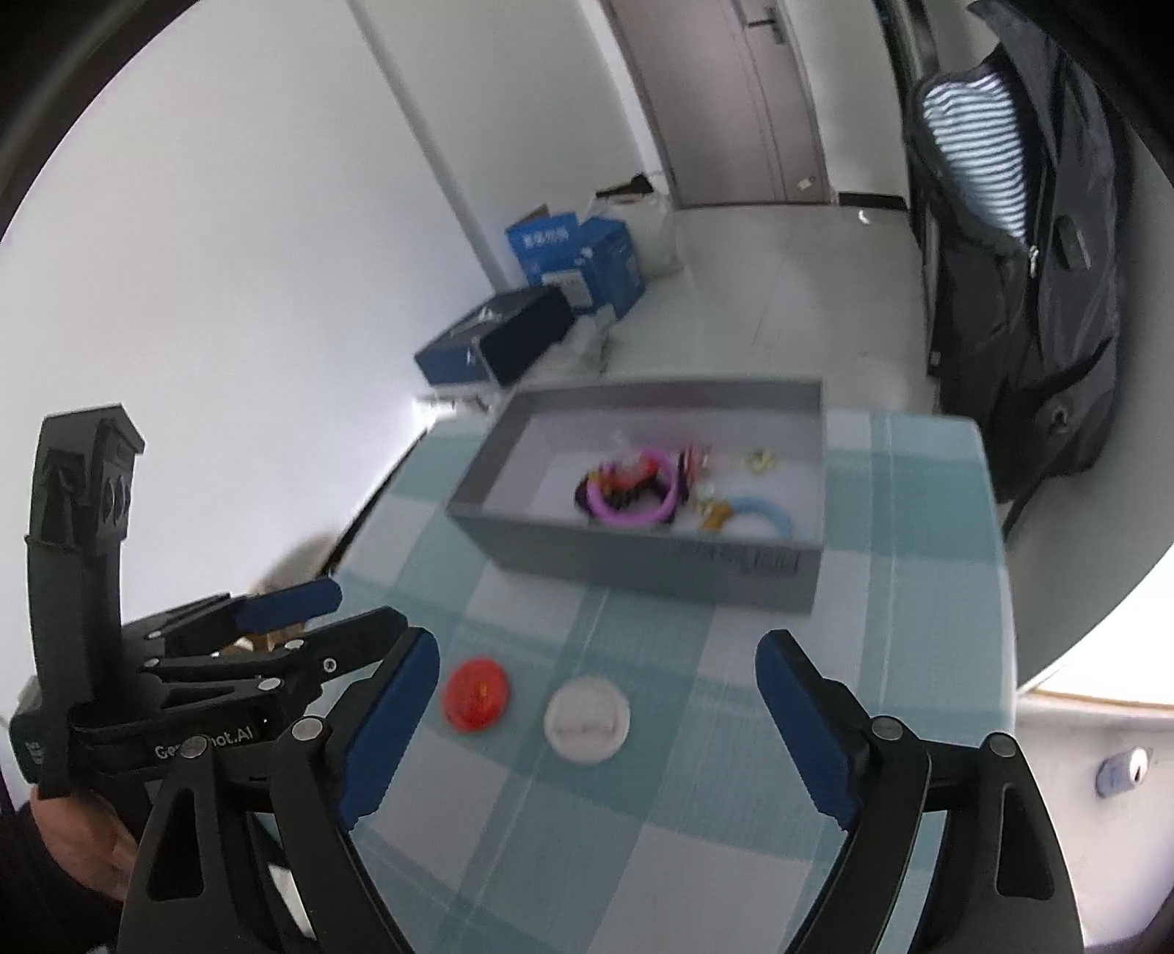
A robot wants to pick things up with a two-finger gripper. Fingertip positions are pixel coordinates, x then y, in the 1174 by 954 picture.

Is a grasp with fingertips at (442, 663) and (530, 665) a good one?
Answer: No

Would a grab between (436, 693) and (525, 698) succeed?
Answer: Yes

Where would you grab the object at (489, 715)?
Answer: [[435, 693], [525, 700]]

